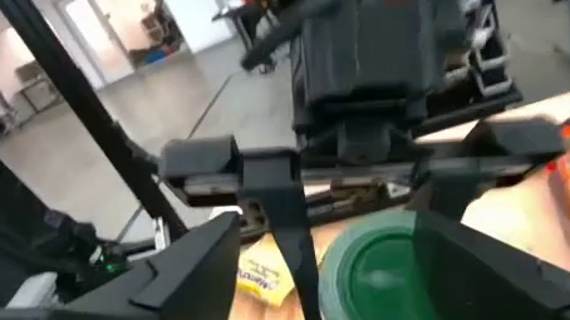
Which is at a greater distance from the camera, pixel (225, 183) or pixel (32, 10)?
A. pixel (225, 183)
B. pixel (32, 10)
B
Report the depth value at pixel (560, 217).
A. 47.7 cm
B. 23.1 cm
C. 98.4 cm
A
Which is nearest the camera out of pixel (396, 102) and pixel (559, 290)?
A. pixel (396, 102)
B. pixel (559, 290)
B
